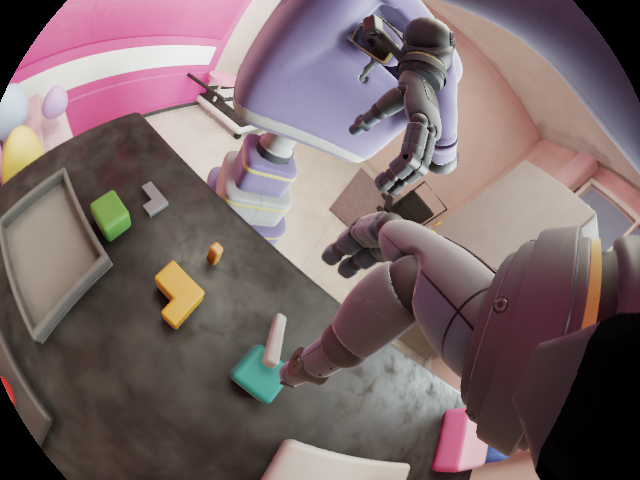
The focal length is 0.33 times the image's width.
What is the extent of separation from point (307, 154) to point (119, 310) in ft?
7.809

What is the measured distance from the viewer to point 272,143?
0.580m

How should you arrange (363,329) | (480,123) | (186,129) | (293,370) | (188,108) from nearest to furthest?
1. (363,329)
2. (293,370)
3. (186,129)
4. (188,108)
5. (480,123)

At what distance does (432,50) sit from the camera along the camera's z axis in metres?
0.153

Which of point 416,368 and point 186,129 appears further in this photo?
point 186,129

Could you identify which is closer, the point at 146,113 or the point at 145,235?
the point at 145,235

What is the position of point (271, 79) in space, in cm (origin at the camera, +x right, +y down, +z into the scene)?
(-8.6, -28.5, 29.0)

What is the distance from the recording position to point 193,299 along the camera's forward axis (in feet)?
0.574

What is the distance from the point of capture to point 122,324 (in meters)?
0.134

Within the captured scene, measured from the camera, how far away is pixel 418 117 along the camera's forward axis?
0.526 ft

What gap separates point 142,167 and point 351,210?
201.3 cm

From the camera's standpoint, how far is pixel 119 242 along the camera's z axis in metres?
0.167

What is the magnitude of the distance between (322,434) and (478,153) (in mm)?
3714

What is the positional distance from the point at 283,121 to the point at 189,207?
262 mm

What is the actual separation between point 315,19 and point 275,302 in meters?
0.433

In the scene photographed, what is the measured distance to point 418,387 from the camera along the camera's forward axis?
317 millimetres

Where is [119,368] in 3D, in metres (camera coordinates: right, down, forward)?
(-0.196, 0.126, 0.109)

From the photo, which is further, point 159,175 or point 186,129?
point 186,129

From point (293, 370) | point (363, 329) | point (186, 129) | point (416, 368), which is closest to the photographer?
point (363, 329)

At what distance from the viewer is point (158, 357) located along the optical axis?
14.3cm

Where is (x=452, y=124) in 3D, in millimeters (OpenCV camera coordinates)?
(225, -196, 270)

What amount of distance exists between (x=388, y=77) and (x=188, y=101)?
2.104 m

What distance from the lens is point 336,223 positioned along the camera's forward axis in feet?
6.229
